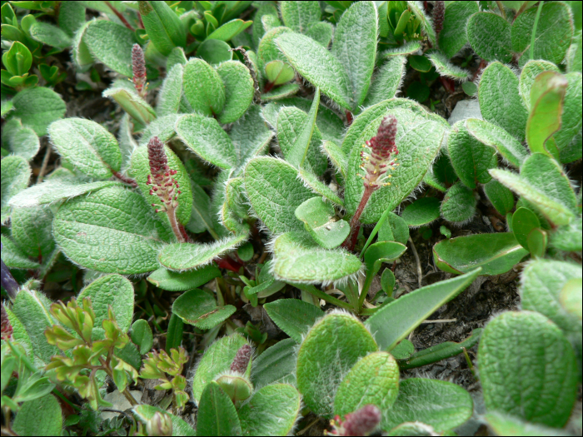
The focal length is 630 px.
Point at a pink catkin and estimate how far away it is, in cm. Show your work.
Pixel: (380, 154)
Opposite edges: (371, 186), (391, 116)
Apparent span = √((391 - 371)² + (186 - 116)²) = 73 px
Actual span ≈ 1.5 cm
Distance = focal length · actual span / apparent span = 630 · 1.5 / 73 = 12.9 cm
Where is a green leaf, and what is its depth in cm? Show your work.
Pixel: (111, 232)
Opposite edges: (53, 220), (170, 240)
Apparent span = √((170 - 53)² + (240 - 220)²) = 119 px
Actual span ≈ 2.8 cm
Distance = focal length · actual span / apparent span = 630 · 2.8 / 119 = 14.8 cm
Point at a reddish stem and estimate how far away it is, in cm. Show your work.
Pixel: (356, 217)
Opposite edges: (346, 248), (370, 186)
Apparent span = √((370 - 346)² + (248 - 186)²) = 66 px
Actual span ≈ 1.5 cm
Distance = focal length · actual span / apparent span = 630 · 1.5 / 66 = 14.3 cm
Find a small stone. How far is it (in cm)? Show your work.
Pixel: (119, 402)
Opposite edges: (102, 412), (139, 390)
Apparent span = √((139 - 102)² + (412 - 390)²) = 43 px
Actual span ≈ 1.0 cm
Distance = focal length · actual span / apparent span = 630 · 1.0 / 43 = 14.7 cm
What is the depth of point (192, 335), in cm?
15.6
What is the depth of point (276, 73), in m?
0.170
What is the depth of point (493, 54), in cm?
16.0
